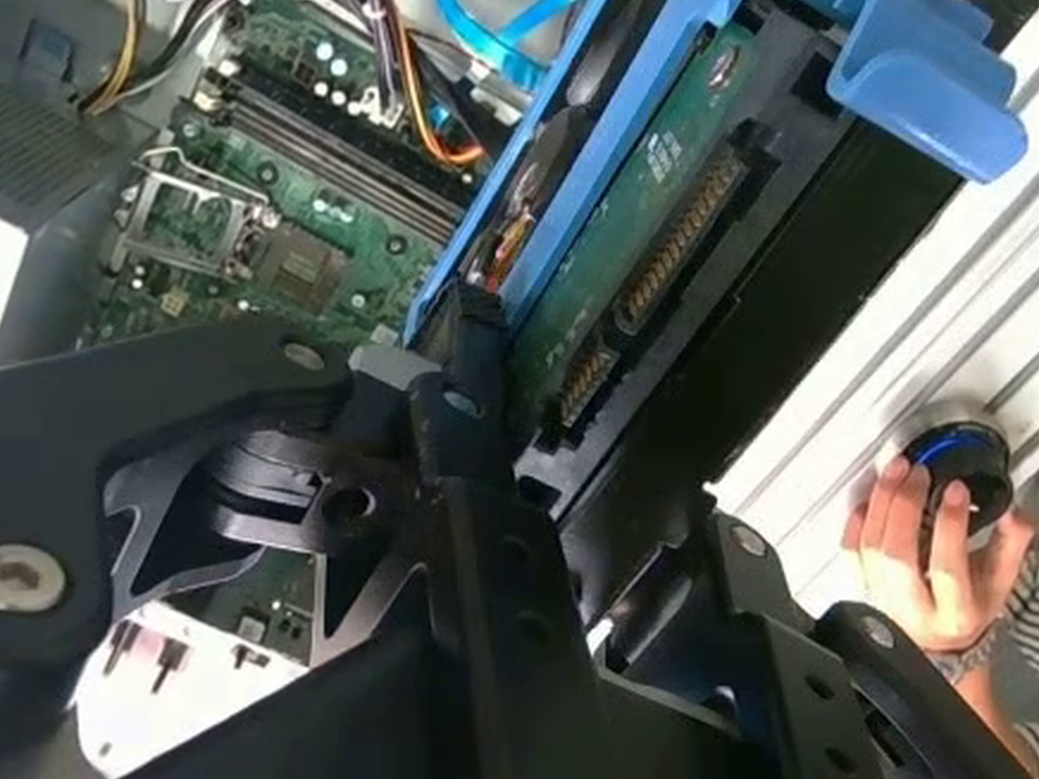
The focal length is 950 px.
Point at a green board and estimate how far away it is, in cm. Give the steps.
Position in the image: (677, 141)
Edge pixels: (515, 399), (749, 34)
Apparent span = sqrt((749 - 515)^2 + (399 - 34)^2) = 434 px
Real span: about 5.7 cm
Distance from the camera = focal length * real span / apparent span = 950 * 5.7 / 434 = 12.5 cm
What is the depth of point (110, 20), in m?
0.46
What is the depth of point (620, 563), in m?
0.14
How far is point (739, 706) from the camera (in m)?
0.10
